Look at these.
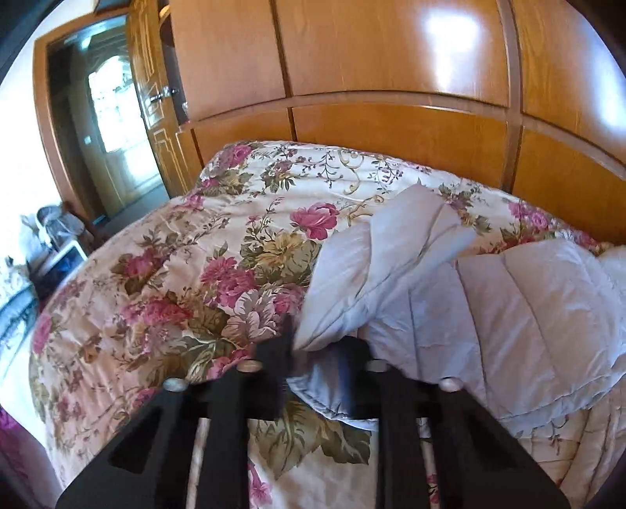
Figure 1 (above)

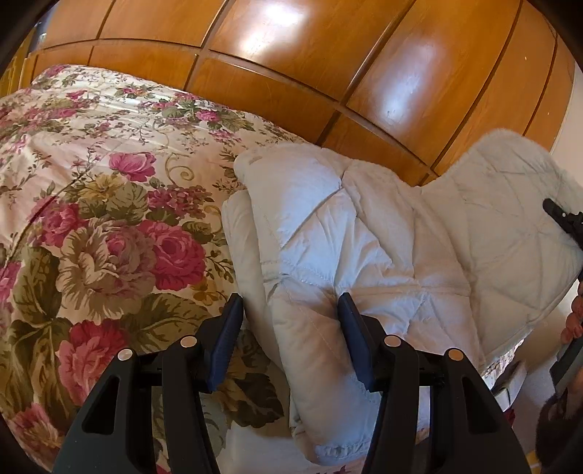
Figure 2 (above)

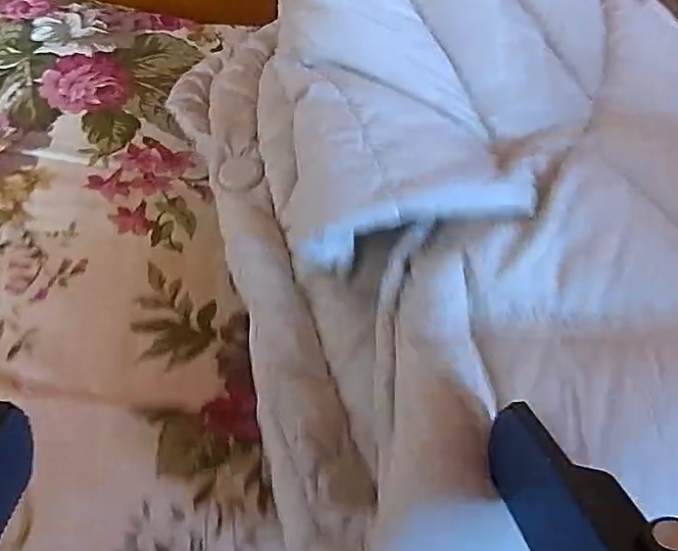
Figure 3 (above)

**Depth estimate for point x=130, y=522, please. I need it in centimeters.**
15 cm

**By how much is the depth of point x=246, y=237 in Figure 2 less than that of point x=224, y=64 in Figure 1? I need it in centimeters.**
25 cm

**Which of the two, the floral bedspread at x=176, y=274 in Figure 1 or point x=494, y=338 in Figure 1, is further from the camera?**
the floral bedspread at x=176, y=274 in Figure 1

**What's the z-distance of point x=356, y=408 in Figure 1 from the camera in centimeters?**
6 cm

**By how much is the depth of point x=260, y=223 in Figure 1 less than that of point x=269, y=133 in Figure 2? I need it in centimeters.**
16 cm

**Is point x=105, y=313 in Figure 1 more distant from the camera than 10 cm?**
yes

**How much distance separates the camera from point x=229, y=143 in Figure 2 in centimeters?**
33 cm

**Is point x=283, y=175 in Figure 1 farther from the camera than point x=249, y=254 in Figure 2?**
yes

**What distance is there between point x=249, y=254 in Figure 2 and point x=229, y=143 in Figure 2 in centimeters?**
26 cm

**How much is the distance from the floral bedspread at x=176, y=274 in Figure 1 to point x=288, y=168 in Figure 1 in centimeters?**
23 cm

